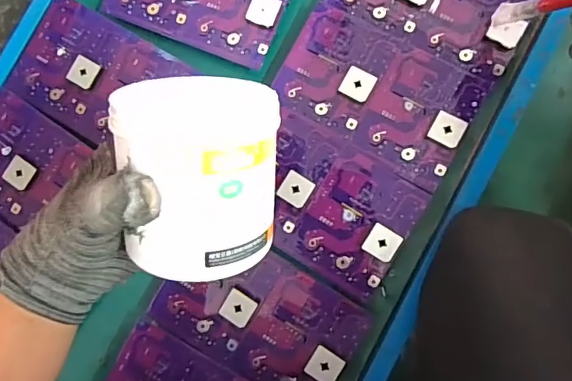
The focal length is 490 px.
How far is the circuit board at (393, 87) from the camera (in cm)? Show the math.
Edge pixels: (290, 50), (463, 137)
True size ≈ 19.9 cm
Size in the image = √((463 - 290)² + (137 - 50)²) = 194 px
Distance = focal length · true size / size in the image = 490 · 19.9 / 194 = 50.3 cm
